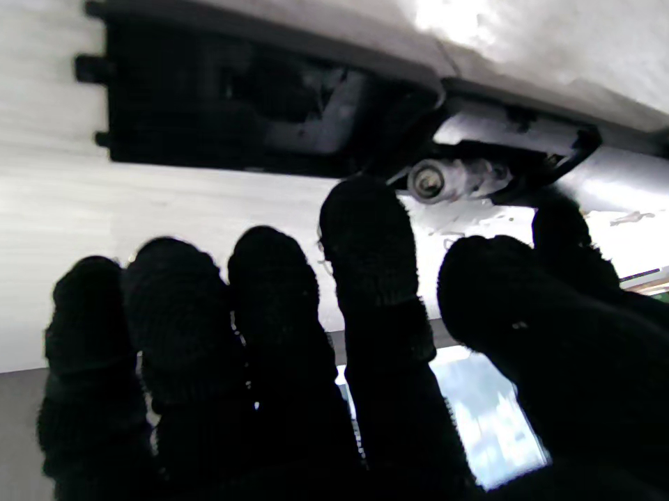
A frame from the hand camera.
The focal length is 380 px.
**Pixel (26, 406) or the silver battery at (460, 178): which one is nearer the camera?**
silver battery at (460, 178)

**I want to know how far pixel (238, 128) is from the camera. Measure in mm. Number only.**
77

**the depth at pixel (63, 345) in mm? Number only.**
75

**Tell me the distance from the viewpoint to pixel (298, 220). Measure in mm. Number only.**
140

